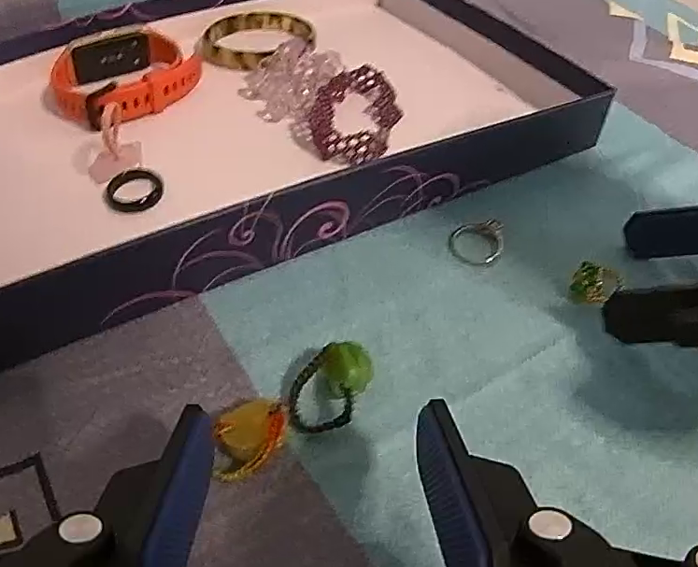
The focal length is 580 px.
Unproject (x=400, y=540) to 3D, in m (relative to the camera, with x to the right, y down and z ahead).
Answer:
(0.013, 0.062, 0.129)

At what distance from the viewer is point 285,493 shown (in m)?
0.135

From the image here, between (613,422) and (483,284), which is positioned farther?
(483,284)

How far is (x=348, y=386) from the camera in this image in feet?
0.500

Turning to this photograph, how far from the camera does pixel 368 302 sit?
0.587 feet

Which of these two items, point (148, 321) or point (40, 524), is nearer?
point (40, 524)

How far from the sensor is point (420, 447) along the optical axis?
120mm

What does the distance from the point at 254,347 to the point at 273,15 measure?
22.4 cm

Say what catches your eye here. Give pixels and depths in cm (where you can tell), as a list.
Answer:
- dark blue tray (213, 268): 17.0 cm
- green stone (591, 281): 18.2 cm
- black ring (133, 189)
- orange watch (125, 80)
- gold bangle (257, 39)
- green-bead ring (339, 374)

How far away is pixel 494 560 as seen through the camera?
7.4 cm

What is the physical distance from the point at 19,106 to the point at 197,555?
0.232 meters

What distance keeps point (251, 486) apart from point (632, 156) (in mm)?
227

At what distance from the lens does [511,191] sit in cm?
22.2

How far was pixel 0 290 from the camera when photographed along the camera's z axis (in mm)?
130

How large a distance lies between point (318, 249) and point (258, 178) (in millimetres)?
43

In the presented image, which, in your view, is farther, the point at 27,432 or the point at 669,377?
the point at 669,377

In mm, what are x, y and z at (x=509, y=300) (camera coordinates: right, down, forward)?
(53, 6, 183)

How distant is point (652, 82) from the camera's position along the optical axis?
0.313 meters
